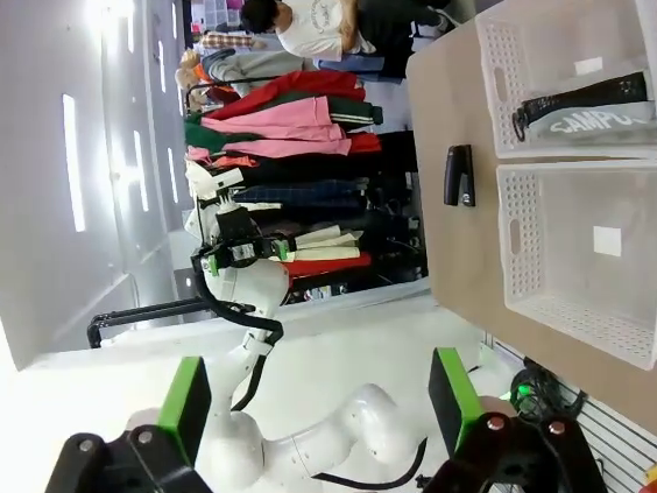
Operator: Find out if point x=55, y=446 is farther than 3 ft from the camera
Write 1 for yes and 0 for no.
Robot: 1
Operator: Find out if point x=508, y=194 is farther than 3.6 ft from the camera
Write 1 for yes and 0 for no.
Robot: 0
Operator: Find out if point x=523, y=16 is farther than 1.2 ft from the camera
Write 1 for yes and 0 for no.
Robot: 1
